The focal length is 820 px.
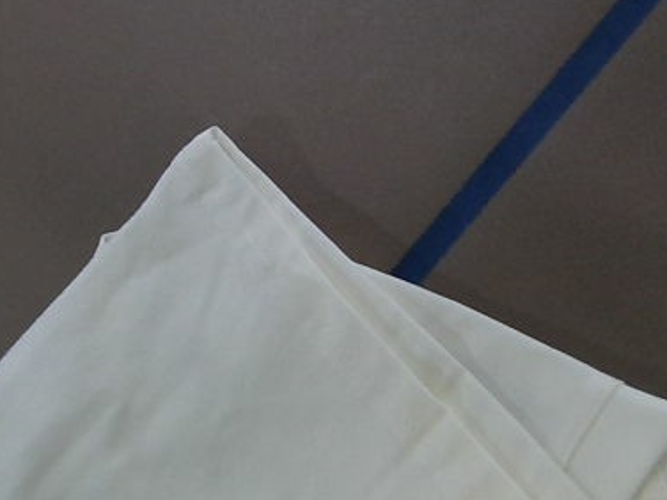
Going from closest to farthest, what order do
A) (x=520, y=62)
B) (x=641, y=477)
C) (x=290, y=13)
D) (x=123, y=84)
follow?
1. (x=641, y=477)
2. (x=520, y=62)
3. (x=290, y=13)
4. (x=123, y=84)

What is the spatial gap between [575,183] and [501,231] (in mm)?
27

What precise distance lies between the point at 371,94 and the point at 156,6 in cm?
9.2

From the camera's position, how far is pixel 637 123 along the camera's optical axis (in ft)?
0.815

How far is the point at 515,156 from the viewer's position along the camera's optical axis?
0.851ft

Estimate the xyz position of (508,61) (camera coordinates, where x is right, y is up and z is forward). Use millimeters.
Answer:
(56, 61, 261)

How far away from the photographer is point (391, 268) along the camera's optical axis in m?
0.270

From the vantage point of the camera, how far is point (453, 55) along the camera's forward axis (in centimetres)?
26.7

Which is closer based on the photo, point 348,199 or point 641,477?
point 641,477

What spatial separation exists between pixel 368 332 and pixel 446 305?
0.086 ft

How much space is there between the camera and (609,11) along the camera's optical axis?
0.252m

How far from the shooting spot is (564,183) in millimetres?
254

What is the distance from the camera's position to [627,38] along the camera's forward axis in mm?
250

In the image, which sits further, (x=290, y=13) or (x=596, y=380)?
(x=290, y=13)

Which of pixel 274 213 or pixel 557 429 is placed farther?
pixel 274 213

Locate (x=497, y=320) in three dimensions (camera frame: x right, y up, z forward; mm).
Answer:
(51, -22, 258)

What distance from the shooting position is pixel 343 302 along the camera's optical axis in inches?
10.32

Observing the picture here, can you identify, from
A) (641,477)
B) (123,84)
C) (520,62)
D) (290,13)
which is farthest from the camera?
(123,84)

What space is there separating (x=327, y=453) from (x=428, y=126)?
11.0 cm

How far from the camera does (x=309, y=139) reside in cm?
28.1

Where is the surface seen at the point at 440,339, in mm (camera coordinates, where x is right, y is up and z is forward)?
(33, -27, 253)

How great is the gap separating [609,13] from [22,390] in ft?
0.786

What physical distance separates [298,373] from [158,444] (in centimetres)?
5.8
